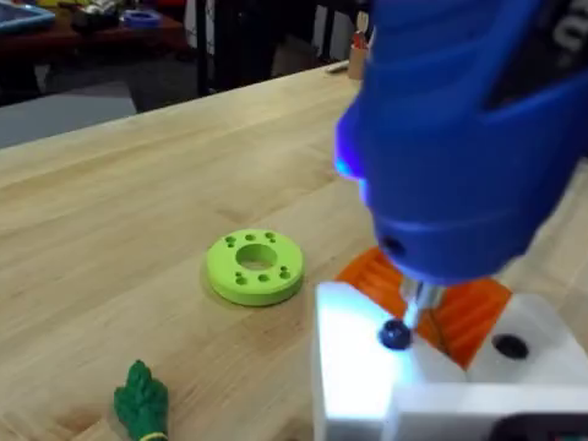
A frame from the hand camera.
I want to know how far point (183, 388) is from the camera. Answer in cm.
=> 30 cm
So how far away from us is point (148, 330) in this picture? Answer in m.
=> 0.34 m
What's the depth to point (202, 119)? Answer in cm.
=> 63 cm
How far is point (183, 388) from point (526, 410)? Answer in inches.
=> 10 in
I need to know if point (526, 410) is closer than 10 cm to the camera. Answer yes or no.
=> Yes
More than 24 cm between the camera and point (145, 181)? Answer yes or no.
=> Yes
